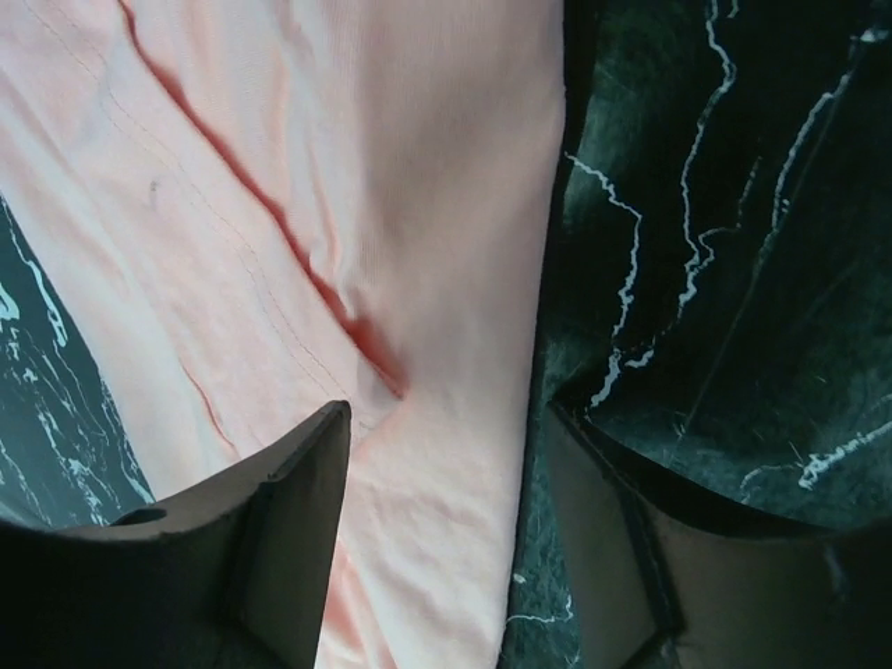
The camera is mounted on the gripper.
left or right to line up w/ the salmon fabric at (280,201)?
For the salmon fabric, it's left.
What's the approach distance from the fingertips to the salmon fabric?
55 mm ahead.
